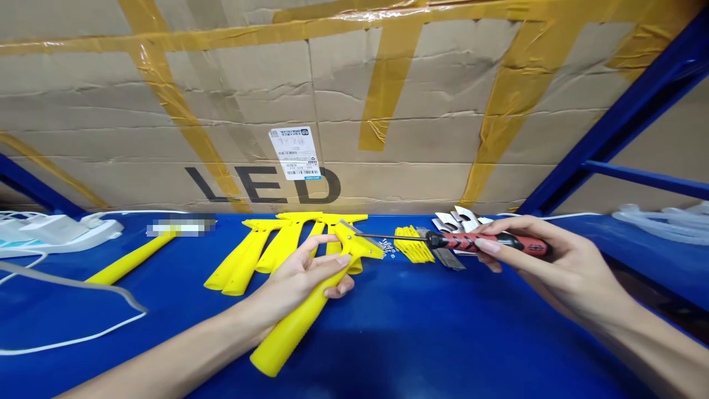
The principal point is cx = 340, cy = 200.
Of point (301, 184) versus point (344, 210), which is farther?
point (344, 210)

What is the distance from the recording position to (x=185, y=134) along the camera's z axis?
316 mm

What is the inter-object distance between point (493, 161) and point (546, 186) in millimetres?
143

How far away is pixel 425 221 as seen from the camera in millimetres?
394

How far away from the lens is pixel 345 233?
0.236 meters

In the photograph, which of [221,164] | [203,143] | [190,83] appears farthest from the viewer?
[221,164]

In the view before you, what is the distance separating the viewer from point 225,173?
1.239 feet

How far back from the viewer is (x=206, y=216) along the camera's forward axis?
18.20 inches

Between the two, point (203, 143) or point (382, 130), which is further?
point (203, 143)

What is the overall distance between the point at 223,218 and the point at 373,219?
377 millimetres

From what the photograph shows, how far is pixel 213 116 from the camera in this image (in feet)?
0.954

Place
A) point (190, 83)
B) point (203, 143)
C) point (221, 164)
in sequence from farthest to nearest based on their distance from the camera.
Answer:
point (221, 164) → point (203, 143) → point (190, 83)

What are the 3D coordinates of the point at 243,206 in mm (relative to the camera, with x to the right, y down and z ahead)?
(-248, 21, 445)

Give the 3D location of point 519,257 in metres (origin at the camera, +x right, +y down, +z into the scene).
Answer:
(0.165, 0.069, 0.160)

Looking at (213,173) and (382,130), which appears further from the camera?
(213,173)

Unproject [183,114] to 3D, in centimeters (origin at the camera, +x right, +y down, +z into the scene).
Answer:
(-26.0, -18.7, 28.9)

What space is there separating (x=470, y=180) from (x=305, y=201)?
0.356 metres

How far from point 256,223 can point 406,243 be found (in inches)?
12.14

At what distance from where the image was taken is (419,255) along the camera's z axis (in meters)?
0.298

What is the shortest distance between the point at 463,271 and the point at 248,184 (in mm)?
460

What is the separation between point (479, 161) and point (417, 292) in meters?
0.319

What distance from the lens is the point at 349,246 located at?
233 mm

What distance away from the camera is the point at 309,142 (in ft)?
1.016
